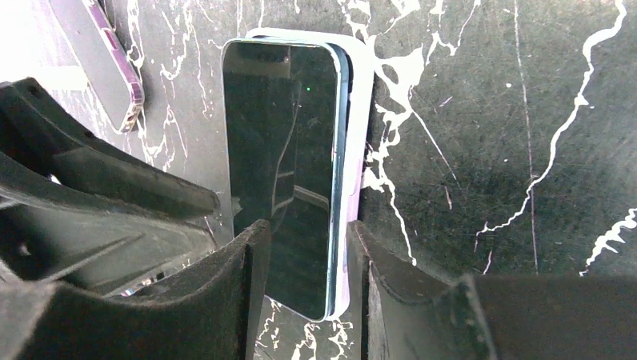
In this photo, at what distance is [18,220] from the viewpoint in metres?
0.153

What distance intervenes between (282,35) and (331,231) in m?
0.097

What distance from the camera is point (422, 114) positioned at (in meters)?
0.135

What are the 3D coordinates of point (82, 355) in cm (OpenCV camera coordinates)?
(-2.6, 2.0, 3.8)

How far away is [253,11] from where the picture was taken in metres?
0.178

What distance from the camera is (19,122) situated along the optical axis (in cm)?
17.8

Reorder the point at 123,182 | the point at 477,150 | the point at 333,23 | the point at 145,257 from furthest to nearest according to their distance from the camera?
1. the point at 123,182
2. the point at 145,257
3. the point at 333,23
4. the point at 477,150

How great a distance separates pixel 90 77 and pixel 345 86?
0.296 meters

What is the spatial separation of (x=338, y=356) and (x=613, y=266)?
6.44 inches

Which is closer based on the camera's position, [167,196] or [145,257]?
[145,257]

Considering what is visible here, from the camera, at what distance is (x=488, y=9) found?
11.0 cm

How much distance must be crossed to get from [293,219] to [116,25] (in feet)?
0.765

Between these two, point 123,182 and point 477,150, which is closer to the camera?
point 477,150

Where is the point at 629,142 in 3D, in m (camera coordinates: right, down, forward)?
(0.088, -0.011, 0.096)

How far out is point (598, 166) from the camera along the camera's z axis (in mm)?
103

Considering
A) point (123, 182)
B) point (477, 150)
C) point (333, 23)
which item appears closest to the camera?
point (477, 150)

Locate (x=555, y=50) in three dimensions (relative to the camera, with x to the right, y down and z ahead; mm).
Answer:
(70, -38, 101)

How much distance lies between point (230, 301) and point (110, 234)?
0.113 m

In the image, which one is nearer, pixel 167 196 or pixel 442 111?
pixel 442 111

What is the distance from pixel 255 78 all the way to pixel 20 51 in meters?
0.539

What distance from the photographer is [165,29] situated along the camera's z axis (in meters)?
0.237

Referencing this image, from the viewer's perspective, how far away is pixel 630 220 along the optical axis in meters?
0.101

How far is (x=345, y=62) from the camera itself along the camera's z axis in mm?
137
